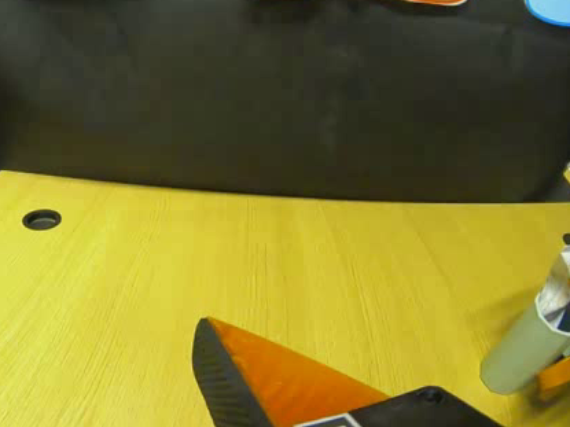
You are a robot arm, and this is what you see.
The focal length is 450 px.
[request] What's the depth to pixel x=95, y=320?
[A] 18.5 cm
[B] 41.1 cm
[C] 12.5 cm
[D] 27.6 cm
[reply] [B] 41.1 cm
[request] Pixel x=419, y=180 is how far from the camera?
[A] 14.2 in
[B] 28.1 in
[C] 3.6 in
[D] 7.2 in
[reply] [B] 28.1 in
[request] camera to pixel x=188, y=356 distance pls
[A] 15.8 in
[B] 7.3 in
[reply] [A] 15.8 in
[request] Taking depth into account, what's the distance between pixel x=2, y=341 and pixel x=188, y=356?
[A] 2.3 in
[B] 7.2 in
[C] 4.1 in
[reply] [B] 7.2 in
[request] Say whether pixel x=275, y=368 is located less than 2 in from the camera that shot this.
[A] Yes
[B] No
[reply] [B] No
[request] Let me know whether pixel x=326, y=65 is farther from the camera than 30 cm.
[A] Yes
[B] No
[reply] [A] Yes
